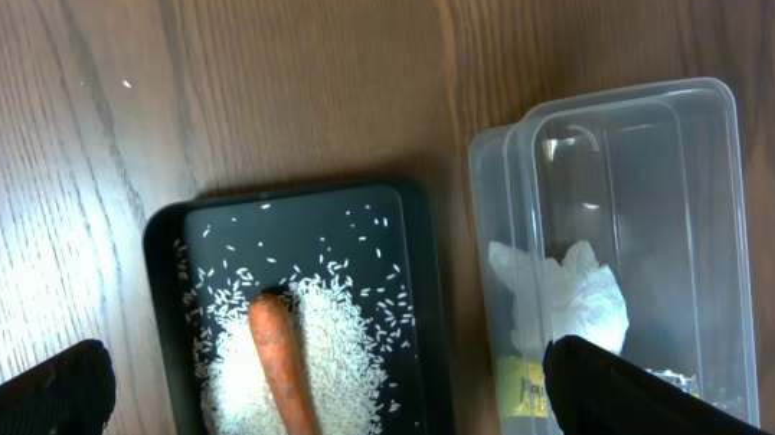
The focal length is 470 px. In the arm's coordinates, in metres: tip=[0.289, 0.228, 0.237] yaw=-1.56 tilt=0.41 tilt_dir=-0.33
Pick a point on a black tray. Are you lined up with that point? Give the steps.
Black tray: pixel (304, 218)
Spot straight below the gripper: (275, 219)
Offset right in the image: about 0.020 m
Offset up in the image: about 0.001 m
Image right, in the arm's axes = (cos(yaw), sin(yaw)) = (cos(-1.56), sin(-1.56)) = (0.011, -1.000)
Image up, in the arm's axes = (-sin(yaw), cos(yaw)) = (1.000, 0.011)
Move = offset right * image right + offset up * image up = 0.020 * (0.011, -1.000) + 0.001 * (1.000, 0.011) = (0.001, -0.020) m
Goal = tip + move = (0.289, 0.228) + (0.001, -0.020) = (0.290, 0.208) m
Distance to move = sqrt(0.001^2 + (-0.020)^2) = 0.02002 m
Lined up (within 0.02 m)? 0.02002 >= 0.02, so no
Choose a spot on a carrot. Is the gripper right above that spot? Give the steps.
Carrot: pixel (270, 321)
Spot straight below the gripper: (275, 219)
Offset right in the image: about -0.005 m
Offset up in the image: about -0.068 m
Image right, in the arm's axes = (cos(yaw), sin(yaw)) = (cos(-1.56), sin(-1.56)) = (0.011, -1.000)
Image up, in the arm's axes = (-sin(yaw), cos(yaw)) = (1.000, 0.011)
Move = offset right * image right + offset up * image up = -0.005 * (0.011, -1.000) + (-0.068) * (1.000, 0.011) = (-0.068, 0.004) m
Goal = tip + move = (0.289, 0.228) + (-0.068, 0.004) = (0.221, 0.232) m
Distance to move = sqrt((-0.068)^2 + 0.004^2) = 0.068 m
Lined up (within 0.02 m)? 0.068 >= 0.02, so no
